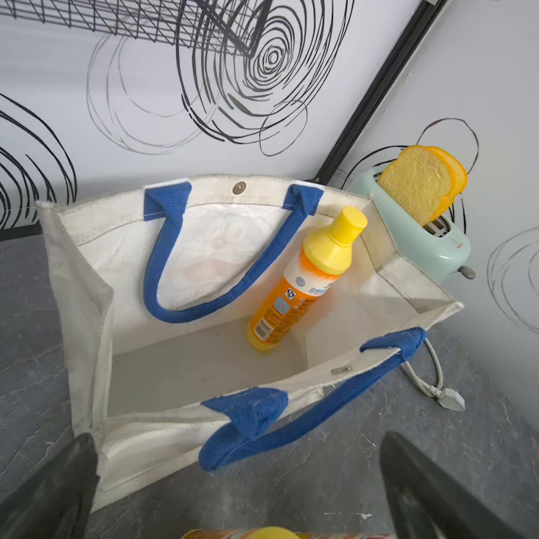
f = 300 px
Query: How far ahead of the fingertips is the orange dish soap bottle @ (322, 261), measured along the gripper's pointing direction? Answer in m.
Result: 0.214 m
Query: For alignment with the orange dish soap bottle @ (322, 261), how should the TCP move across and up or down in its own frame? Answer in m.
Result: 0.087 m to the right / 0.040 m down
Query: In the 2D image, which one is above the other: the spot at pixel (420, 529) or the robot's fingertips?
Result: the robot's fingertips
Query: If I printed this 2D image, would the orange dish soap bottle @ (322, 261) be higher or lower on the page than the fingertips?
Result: higher
